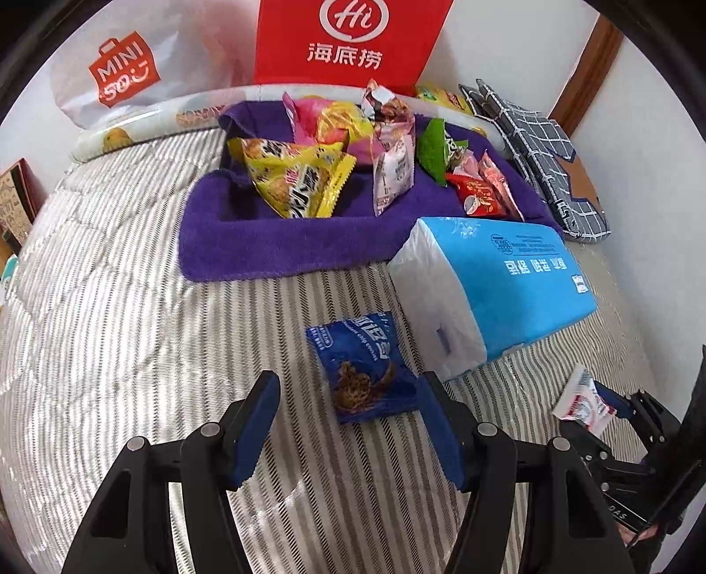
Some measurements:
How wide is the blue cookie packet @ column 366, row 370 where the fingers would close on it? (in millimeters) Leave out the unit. 42
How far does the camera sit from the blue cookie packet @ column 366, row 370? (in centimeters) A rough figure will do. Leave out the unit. 14
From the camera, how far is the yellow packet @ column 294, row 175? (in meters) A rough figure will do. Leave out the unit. 0.15
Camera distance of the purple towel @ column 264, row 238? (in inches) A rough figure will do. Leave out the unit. 6
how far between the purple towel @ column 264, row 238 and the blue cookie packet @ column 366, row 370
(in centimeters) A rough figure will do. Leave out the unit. 9
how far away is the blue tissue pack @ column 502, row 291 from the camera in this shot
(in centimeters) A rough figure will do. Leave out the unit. 12
